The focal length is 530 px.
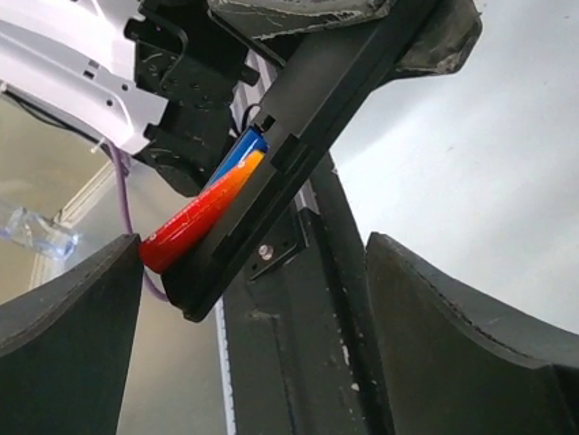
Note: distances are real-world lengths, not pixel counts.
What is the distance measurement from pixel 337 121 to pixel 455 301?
5.1 cm

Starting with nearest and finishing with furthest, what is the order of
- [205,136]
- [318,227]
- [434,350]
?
[434,350] < [205,136] < [318,227]

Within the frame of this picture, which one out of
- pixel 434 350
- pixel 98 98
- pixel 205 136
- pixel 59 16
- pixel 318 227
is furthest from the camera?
pixel 318 227

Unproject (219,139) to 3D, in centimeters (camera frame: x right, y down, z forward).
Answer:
(-6.2, -6.9, 46.5)

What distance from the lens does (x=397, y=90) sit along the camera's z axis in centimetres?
48.0

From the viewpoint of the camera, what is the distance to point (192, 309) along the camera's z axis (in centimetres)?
13.6

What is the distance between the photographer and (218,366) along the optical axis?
1.601 ft

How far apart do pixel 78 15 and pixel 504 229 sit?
0.30 metres

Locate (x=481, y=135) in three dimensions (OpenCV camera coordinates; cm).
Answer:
(14.1, -6.1, 39.6)

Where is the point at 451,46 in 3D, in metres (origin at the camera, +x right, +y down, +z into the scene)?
(0.035, -0.037, 0.115)

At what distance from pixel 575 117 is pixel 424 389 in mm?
311

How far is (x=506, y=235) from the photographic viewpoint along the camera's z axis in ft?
1.15

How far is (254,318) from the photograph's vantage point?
477 millimetres

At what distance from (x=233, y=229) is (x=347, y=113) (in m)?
0.04

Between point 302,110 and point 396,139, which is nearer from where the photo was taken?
point 302,110

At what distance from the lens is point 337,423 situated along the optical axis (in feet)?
1.24

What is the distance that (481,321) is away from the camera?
8.7 centimetres

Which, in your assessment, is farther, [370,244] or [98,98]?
[98,98]

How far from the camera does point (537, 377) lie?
2.40 inches

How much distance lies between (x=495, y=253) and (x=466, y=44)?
0.26 metres

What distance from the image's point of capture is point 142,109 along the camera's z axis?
1.324ft

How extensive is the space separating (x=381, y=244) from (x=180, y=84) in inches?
8.45
